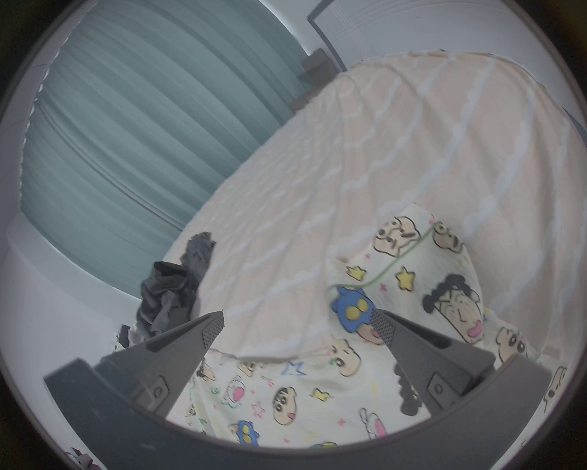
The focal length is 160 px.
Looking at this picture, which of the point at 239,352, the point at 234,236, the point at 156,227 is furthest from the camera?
the point at 156,227

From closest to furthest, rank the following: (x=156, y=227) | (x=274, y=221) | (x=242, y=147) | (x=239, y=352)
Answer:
(x=239, y=352), (x=274, y=221), (x=242, y=147), (x=156, y=227)

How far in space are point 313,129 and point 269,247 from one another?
39.1cm

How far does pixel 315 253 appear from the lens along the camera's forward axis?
0.712ft

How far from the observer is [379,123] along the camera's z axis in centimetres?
22.4

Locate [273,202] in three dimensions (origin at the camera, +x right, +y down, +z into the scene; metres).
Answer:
(-0.047, -0.077, 0.372)

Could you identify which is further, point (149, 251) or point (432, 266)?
point (149, 251)

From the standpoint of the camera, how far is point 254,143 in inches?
42.34

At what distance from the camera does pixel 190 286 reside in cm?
39.6

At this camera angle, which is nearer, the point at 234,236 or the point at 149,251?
the point at 234,236

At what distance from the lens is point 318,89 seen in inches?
31.01

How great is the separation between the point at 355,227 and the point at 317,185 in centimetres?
13.3

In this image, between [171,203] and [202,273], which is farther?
[171,203]

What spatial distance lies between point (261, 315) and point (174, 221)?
57.10 inches

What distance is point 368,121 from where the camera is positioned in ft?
0.806

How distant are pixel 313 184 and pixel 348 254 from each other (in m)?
0.174

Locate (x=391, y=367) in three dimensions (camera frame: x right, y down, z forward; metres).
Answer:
(0.074, 0.099, 0.085)

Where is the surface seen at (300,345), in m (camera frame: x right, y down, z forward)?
(0.008, 0.127, 0.160)

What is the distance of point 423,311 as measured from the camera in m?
0.098

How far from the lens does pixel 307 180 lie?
32.8 centimetres

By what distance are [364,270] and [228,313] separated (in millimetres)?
253

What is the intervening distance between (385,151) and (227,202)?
0.593 metres

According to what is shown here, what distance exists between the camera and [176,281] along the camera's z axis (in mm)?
374
